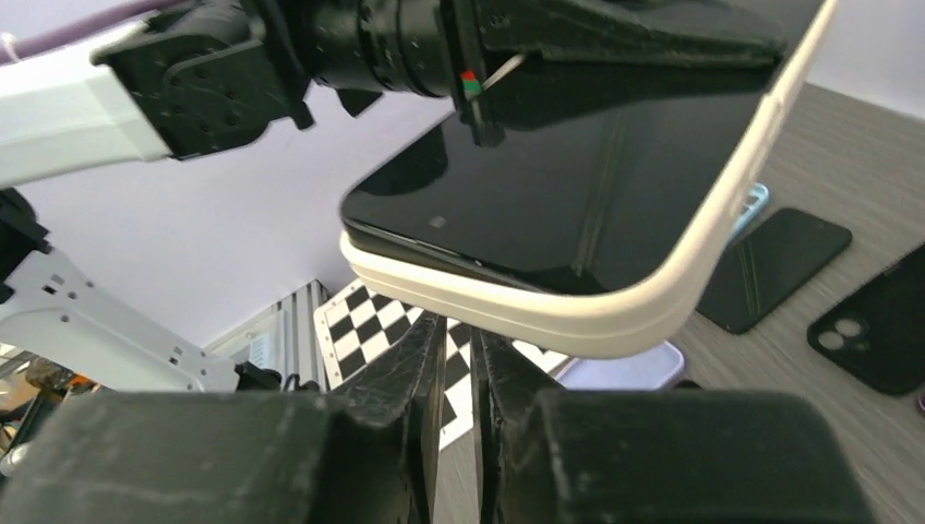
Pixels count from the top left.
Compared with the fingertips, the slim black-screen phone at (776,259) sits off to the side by 29.9 centimeters right.
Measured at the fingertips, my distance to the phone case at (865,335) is 39.3 centimeters.
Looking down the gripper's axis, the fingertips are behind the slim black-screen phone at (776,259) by 20.6 centimeters.
